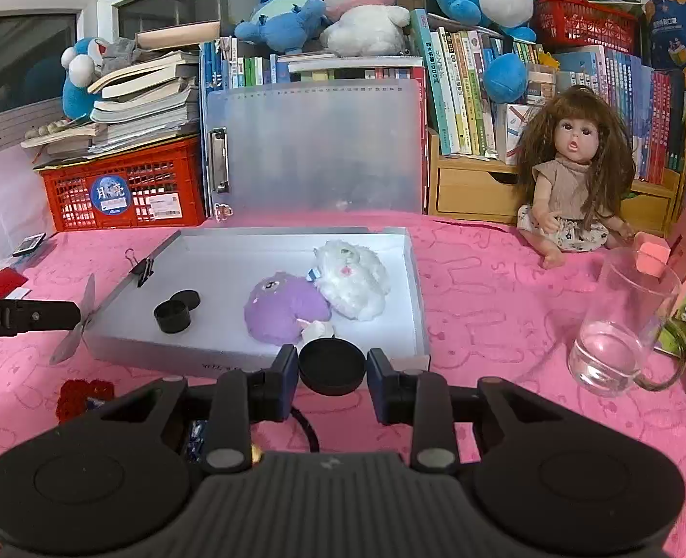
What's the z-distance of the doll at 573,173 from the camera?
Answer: 0.403 meters
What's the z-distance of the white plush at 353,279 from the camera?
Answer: 0.299 meters
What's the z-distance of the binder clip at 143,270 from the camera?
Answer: 0.355 meters
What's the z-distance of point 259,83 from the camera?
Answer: 0.483 meters
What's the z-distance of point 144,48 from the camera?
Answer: 0.449 meters
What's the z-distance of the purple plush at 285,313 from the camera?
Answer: 0.290 meters
